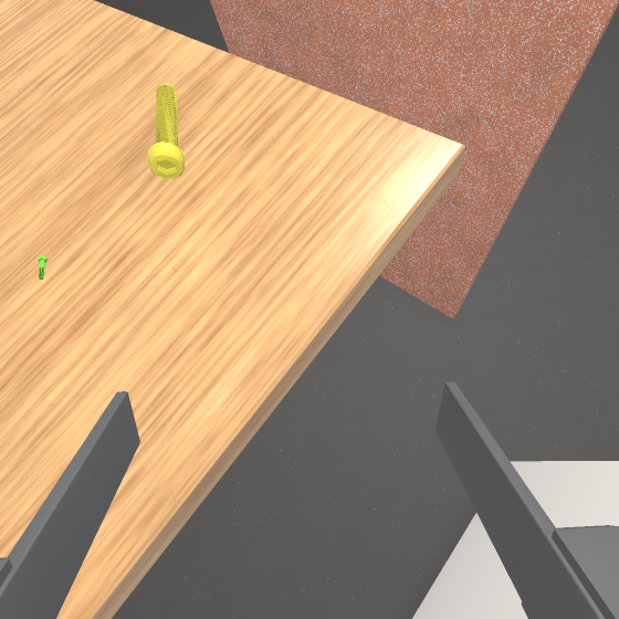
depth of the bolt at (166, 136) (inches) ... 10
depth of the point at (506, 214) (inches) ... 25
depth of the point at (158, 474) (inches) ... 8
